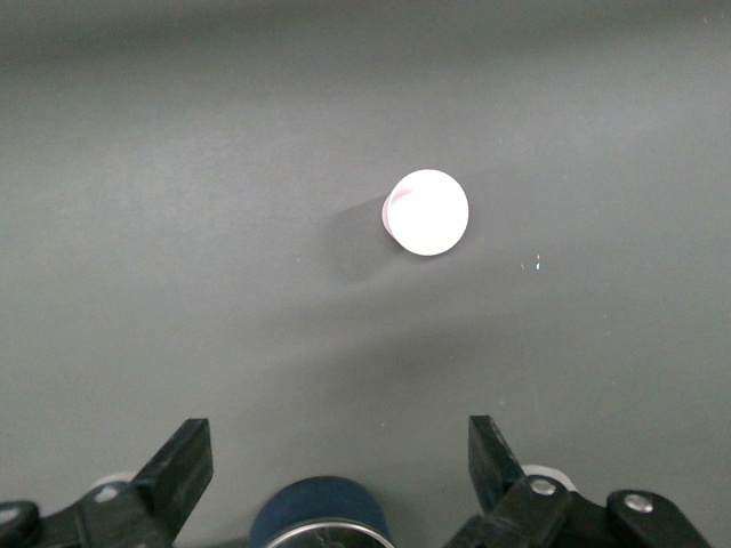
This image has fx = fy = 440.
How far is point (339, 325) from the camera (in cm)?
48.1
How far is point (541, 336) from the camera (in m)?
0.521
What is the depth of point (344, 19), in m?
0.442
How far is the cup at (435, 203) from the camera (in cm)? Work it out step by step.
Actual size ≈ 7.7 cm
Edge pixels: (398, 242), (457, 182)
Apparent size = √((457 − 398)² + (242 − 182)²) = 84 px
Distance = focal length × actual size ÷ apparent size = 440 × 7.7 ÷ 84 = 40.3 cm
